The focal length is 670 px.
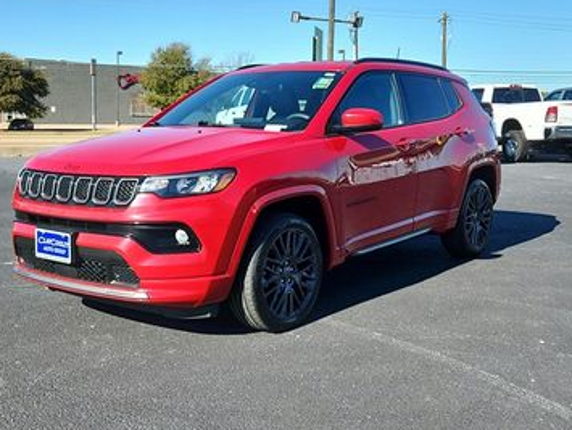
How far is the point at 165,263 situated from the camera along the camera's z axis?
12.5ft

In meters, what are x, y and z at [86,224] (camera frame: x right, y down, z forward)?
(-1.17, 0.06, 3.96)

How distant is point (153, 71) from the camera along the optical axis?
52.3 meters

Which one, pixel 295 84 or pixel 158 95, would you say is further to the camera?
pixel 158 95

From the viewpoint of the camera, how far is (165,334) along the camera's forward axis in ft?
14.1

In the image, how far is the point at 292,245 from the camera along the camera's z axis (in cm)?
438

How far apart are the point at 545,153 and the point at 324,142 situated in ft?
59.4

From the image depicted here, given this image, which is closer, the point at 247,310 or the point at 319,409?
the point at 319,409

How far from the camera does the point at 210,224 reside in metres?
3.86

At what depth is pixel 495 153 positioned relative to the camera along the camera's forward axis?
675 cm

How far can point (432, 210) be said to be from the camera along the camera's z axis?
5.83m

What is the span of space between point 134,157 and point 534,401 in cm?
259

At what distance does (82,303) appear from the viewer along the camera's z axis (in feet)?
16.1

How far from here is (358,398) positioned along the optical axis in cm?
338

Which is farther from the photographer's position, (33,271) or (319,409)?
(33,271)

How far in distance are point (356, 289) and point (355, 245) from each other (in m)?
0.69

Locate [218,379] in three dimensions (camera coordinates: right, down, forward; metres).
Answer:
(-0.36, 0.88, 3.62)

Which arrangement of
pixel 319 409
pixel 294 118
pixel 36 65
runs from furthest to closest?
pixel 36 65, pixel 294 118, pixel 319 409

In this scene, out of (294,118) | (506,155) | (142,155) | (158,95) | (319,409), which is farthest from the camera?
(158,95)

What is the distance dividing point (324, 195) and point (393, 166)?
0.94m

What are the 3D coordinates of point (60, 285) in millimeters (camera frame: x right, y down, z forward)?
(-1385, 434, 4150)

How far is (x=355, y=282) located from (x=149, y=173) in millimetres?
2475

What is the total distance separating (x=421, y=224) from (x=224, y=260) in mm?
2322
